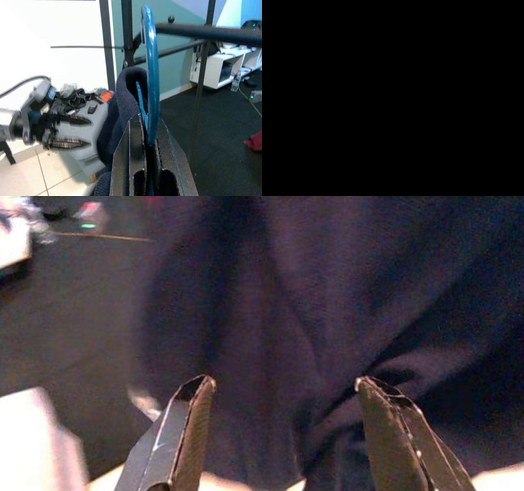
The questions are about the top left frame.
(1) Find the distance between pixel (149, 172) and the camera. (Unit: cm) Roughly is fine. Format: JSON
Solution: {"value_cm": 7}
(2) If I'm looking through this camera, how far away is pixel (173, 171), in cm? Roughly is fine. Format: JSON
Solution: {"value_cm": 6}
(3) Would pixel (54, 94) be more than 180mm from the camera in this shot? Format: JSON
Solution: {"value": true}
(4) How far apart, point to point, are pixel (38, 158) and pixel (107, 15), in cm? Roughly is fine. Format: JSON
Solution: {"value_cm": 109}
